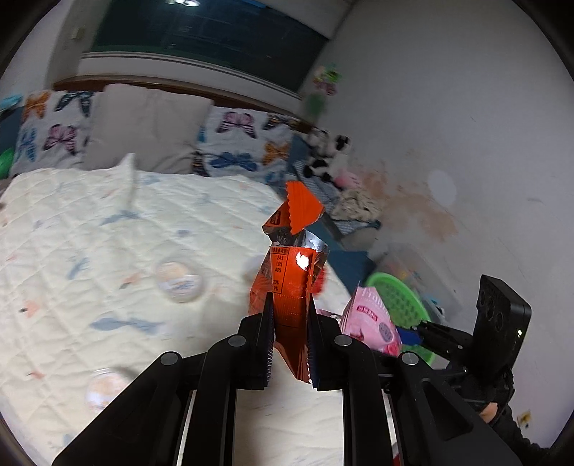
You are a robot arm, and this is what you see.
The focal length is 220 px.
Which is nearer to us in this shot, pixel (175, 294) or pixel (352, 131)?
pixel (175, 294)
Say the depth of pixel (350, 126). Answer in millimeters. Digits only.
1344
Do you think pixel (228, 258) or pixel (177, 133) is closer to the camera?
pixel (228, 258)
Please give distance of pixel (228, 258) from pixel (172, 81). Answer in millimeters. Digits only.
1641
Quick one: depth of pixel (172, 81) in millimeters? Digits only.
1141
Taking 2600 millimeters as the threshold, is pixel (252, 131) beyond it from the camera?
no
